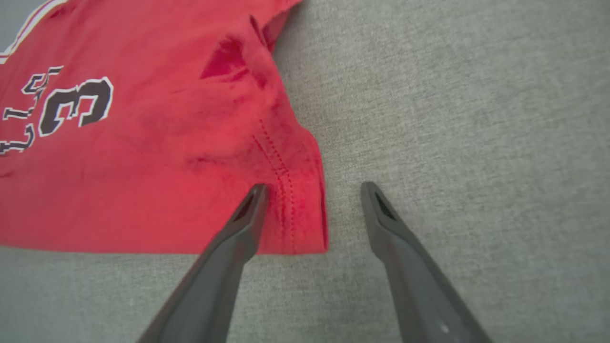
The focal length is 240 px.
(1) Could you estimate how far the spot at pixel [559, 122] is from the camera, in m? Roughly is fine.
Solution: 0.08 meters
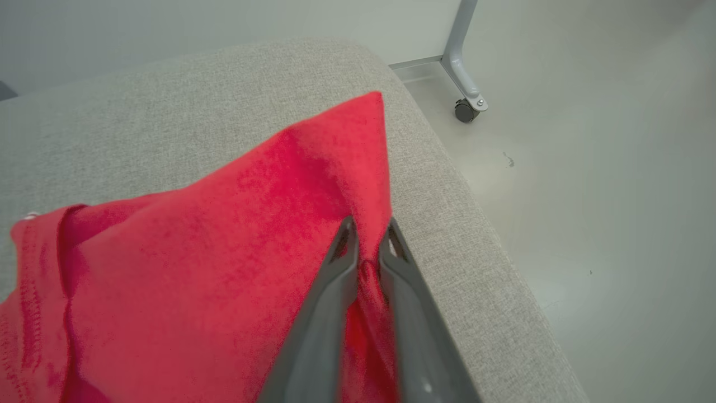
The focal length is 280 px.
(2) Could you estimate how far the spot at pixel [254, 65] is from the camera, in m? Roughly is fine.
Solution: 0.28 meters
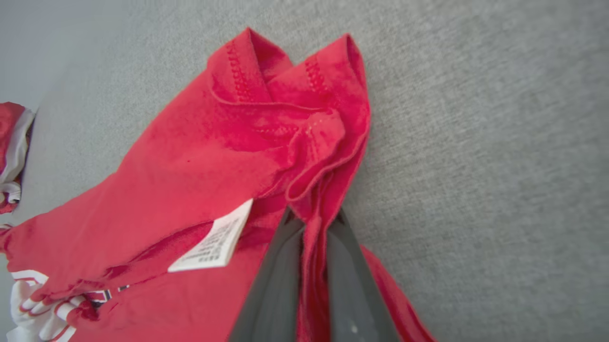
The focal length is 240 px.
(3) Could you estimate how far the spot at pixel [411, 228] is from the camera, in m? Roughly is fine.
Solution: 0.09 meters
